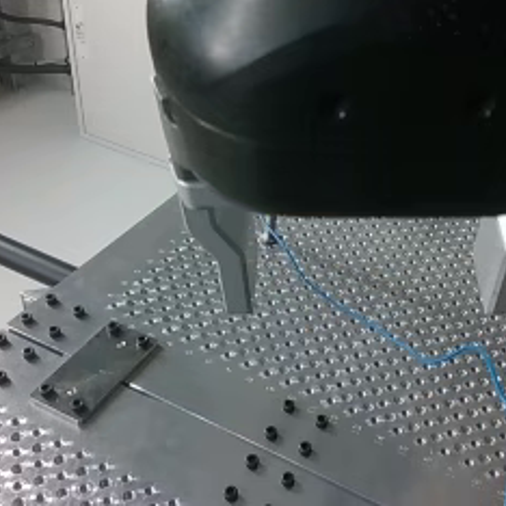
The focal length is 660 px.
1. What would a ruler say the metal block at (76, 390) is, lengthwise?
Options: 4.3 cm | 2.0 cm | 9.3 cm
9.3 cm
2. How far away does the metal block at (76, 390) sit from the point where this was shot?
Options: 25.3 cm | 36.2 cm | 74.5 cm | 52.0 cm
52.0 cm
